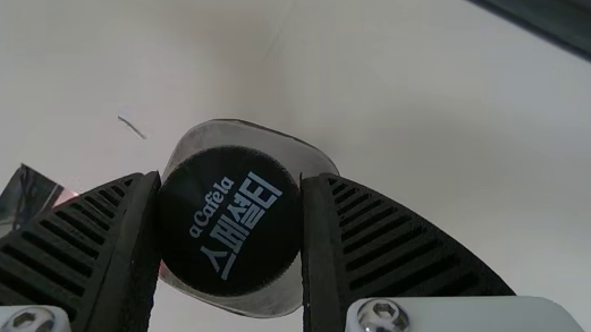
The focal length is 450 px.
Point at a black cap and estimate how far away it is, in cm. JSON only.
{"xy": [229, 203], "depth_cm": 10.8}
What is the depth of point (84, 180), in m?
0.284
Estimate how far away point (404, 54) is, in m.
0.291
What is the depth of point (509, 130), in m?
0.286
